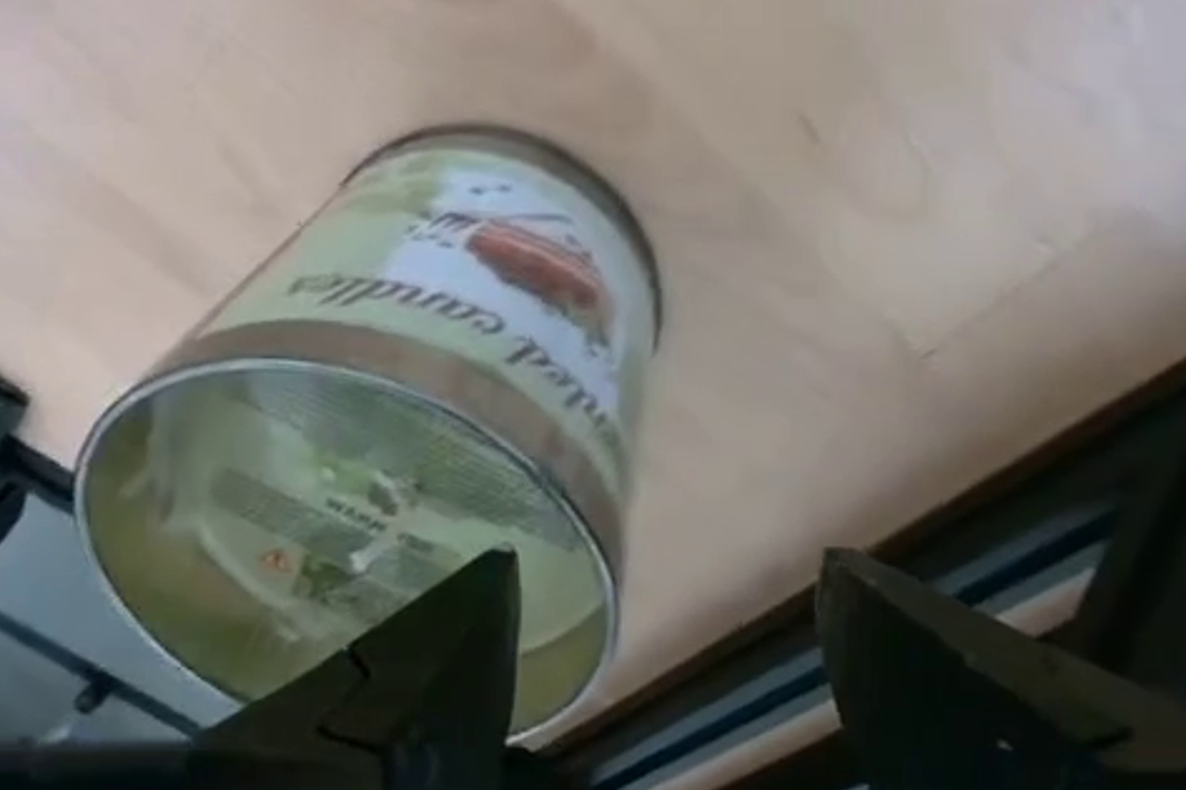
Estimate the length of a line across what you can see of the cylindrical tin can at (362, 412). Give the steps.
True size ~ 6.6 cm
Opposite edges: (141, 382), (630, 449)
Size in the image = sqrt((630 - 141)**2 + (449 - 382)**2) = 494 px
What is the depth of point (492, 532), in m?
0.13
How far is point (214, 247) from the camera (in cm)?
18.7
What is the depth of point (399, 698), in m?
0.07
